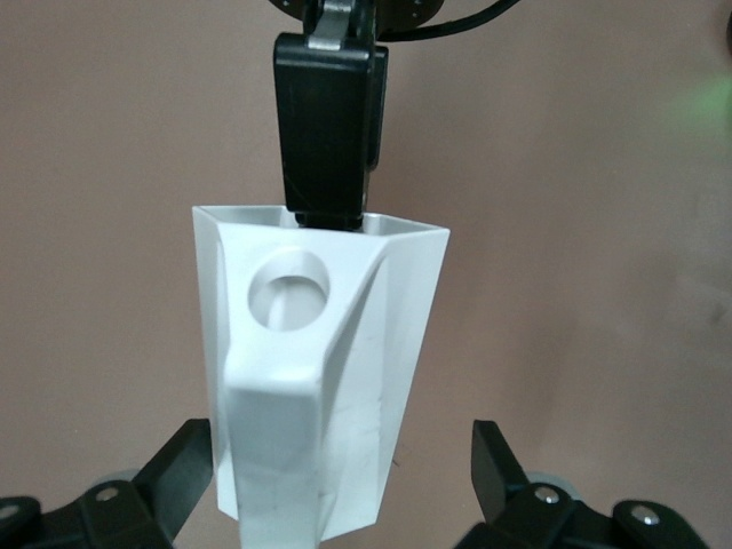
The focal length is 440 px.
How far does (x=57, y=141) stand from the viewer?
47.9 cm

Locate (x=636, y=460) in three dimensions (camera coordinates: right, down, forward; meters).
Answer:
(0.340, 0.231, 0.560)

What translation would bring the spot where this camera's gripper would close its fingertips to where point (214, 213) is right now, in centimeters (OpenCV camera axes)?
(-5.5, -9.0, 2.2)

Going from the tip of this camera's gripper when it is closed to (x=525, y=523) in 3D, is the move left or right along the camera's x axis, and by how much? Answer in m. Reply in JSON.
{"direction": "right", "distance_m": 0.044}

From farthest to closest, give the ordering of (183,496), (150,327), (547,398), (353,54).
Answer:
(547,398)
(150,327)
(353,54)
(183,496)

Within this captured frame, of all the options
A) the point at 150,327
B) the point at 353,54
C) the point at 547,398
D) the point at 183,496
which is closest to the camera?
the point at 183,496

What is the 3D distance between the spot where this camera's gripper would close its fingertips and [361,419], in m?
0.012

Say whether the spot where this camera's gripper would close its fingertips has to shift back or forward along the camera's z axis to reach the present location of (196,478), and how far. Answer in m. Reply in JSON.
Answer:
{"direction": "back", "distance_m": 0.027}

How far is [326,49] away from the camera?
16.2 cm

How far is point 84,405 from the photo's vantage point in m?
0.487

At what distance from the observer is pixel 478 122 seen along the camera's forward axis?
1.735ft

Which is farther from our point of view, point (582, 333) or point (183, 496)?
point (582, 333)

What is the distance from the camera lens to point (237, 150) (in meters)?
0.500

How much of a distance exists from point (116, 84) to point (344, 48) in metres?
0.440

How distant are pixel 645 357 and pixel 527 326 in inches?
6.45

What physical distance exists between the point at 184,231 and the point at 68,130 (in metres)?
0.164

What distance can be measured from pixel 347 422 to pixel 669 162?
58.9 cm

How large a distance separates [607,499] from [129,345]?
0.608 meters

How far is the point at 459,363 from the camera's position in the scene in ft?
1.743

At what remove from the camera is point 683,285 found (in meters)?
0.563

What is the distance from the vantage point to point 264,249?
152mm

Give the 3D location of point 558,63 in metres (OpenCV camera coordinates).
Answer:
(0.232, -0.265, 0.539)

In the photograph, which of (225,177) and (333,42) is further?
(225,177)

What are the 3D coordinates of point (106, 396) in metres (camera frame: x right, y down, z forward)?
(-0.292, 0.130, 0.489)

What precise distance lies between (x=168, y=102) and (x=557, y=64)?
18.17 inches

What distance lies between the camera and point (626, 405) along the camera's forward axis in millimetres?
556

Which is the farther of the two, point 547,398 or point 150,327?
point 547,398
